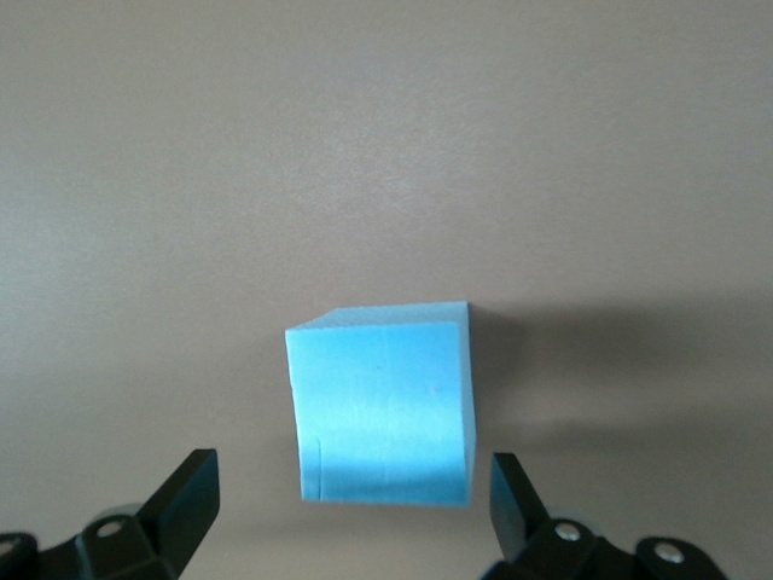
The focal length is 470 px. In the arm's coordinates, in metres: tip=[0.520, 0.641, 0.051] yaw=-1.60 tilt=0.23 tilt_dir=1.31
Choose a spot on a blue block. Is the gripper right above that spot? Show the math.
Blue block: at (382, 402)
Going straight down, the gripper lands at: (358, 462)
Gap right in the picture: about 0.011 m
Gap up in the picture: about 0.025 m
Picture right, in the arm's axes = (cos(yaw), sin(yaw)) = (cos(-1.60), sin(-1.60)) = (-0.029, -1.000)
Picture up, in the arm's axes = (-sin(yaw), cos(yaw)) = (1.000, -0.029)
Move = gap right * picture right + gap up * picture up = 0.011 * (-0.029, -1.000) + 0.025 * (1.000, -0.029) = (0.025, -0.012) m
Goal = tip + move = (0.520, 0.641) + (0.025, -0.012) = (0.545, 0.629) m
Length of the move = sqrt(0.025^2 + (-0.012)^2) = 0.028 m
Lined up (within 0.02 m)? 0.028 >= 0.02, so no
